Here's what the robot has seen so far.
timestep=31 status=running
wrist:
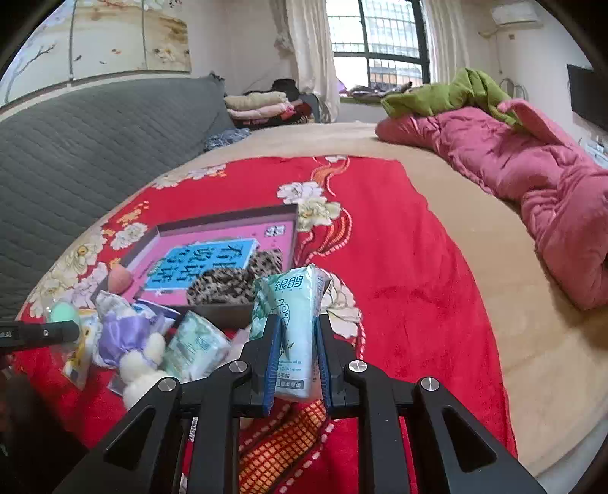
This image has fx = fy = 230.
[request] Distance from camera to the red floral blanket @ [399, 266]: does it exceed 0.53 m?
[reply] no
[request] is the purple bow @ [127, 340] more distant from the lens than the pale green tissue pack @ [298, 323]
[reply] yes
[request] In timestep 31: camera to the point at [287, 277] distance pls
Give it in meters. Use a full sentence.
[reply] By my estimate, the point at [287, 277] is 0.135 m from the camera.
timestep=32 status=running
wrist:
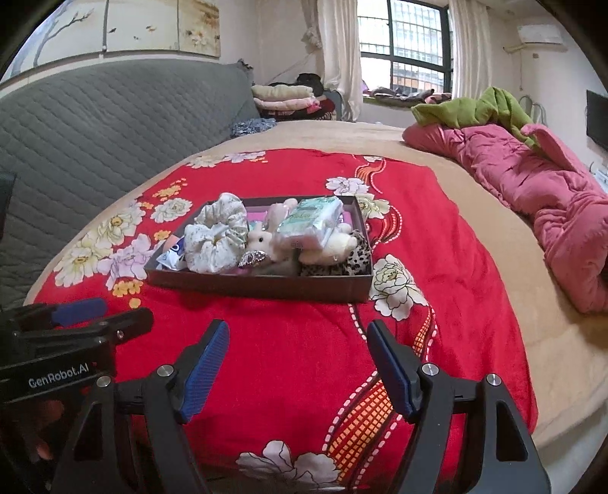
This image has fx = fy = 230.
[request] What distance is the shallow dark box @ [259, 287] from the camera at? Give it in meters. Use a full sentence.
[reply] Relative to the camera, the shallow dark box @ [259, 287] sits at a depth of 0.258 m.
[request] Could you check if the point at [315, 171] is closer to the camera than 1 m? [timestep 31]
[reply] yes
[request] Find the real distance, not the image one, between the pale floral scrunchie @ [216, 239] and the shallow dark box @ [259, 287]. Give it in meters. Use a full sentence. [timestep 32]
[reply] Measured in 3D, the distance from the pale floral scrunchie @ [216, 239] to the shallow dark box @ [259, 287] is 0.075 m.
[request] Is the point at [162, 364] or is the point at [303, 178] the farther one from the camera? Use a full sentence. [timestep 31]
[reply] Between the point at [303, 178] and the point at [162, 364], the one that lies farther from the camera is the point at [303, 178].
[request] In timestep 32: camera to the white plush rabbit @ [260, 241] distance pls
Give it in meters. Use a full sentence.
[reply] Measured from the camera, the white plush rabbit @ [260, 241] is 0.251 m away.
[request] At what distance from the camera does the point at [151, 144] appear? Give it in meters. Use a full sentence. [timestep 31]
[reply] Looking through the camera, the point at [151, 144] is about 0.849 m away.
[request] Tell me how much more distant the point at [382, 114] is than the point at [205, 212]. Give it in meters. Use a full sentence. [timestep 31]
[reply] The extra depth of the point at [382, 114] over the point at [205, 212] is 1.810 m.
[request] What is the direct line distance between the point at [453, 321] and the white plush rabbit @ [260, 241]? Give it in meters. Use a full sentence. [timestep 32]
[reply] A string stretched from the point at [453, 321] to the white plush rabbit @ [260, 241] would measure 0.236 m.
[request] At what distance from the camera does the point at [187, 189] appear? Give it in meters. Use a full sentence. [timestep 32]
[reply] The image puts the point at [187, 189] at a depth of 0.561 m.
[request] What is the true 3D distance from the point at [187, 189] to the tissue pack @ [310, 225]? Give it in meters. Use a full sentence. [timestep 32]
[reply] The direct distance between the point at [187, 189] and the tissue pack @ [310, 225] works out to 0.486 m.
